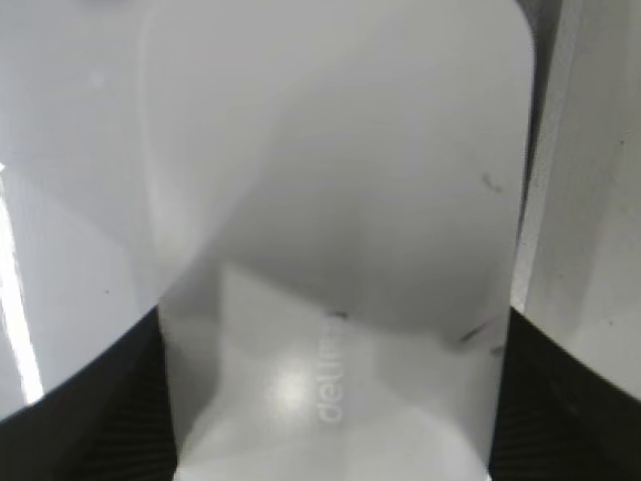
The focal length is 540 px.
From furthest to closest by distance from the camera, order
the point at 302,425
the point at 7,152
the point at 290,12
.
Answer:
1. the point at 7,152
2. the point at 302,425
3. the point at 290,12

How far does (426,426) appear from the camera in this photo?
0.329ft

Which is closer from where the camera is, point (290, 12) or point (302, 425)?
point (290, 12)

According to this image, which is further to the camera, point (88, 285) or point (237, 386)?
point (88, 285)

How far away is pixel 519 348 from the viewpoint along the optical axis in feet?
0.299

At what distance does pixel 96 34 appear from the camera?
0.117 metres

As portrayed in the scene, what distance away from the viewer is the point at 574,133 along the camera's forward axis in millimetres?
124

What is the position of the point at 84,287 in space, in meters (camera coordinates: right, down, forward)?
(-0.061, 0.012, 0.144)

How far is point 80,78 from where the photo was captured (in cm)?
12.1

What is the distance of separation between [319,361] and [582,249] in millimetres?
80

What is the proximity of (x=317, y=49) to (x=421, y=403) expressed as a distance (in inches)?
2.50

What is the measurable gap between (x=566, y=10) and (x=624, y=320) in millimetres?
82

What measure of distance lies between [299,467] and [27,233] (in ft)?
0.290

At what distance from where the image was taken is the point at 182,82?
84 mm

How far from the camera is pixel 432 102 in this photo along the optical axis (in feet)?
0.270

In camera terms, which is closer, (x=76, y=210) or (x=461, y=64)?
(x=461, y=64)

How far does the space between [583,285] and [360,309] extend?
78 millimetres

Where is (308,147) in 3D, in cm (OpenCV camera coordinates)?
(-0.2, -1.5, 8.5)

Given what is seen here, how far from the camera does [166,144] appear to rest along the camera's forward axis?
0.087m

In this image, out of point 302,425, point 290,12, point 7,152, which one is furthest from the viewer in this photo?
point 7,152

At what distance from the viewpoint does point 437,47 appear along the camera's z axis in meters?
0.080

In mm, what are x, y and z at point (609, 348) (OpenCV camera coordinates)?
(79, 29, 149)

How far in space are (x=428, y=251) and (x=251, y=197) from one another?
0.030 m
